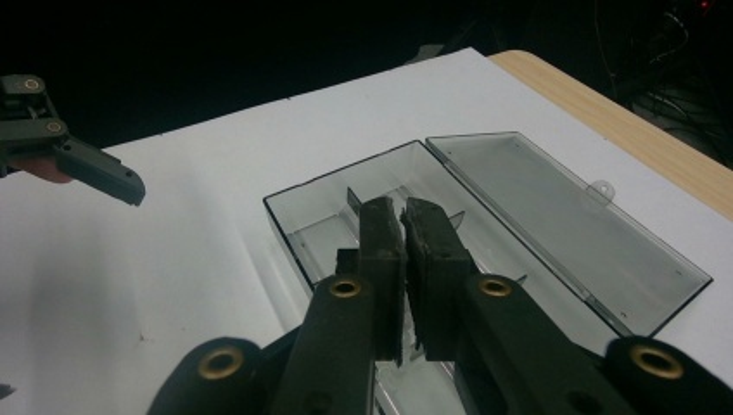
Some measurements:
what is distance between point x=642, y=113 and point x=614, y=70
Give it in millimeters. Straight line: 311 mm.
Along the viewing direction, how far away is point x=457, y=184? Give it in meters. It's roughly 0.257 m from the lens.
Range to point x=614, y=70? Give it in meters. The depth is 1.171 m.
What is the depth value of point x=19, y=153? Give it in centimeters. The depth is 17.1 cm.
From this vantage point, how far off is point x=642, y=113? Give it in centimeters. Close to 136.3 cm.
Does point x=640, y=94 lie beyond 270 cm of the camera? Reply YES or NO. NO
